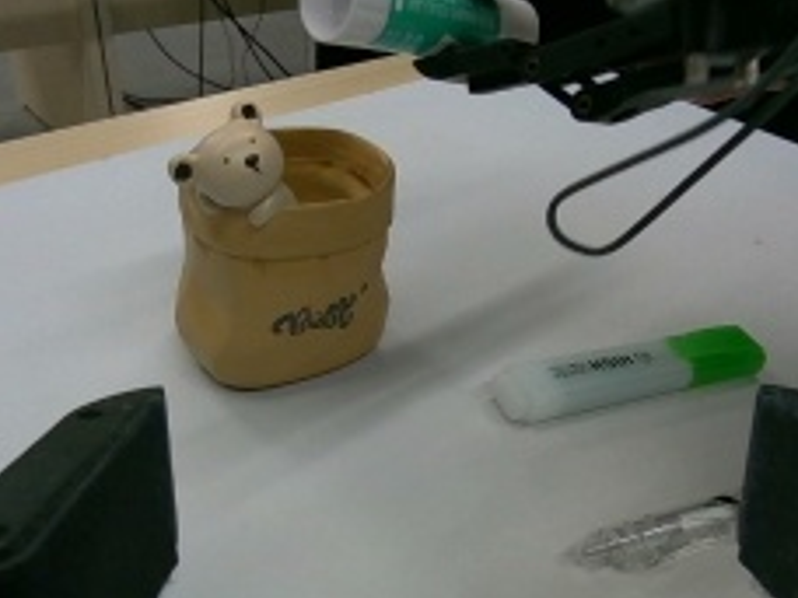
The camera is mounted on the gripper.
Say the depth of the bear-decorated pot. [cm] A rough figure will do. 26
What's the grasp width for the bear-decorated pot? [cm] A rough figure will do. 7
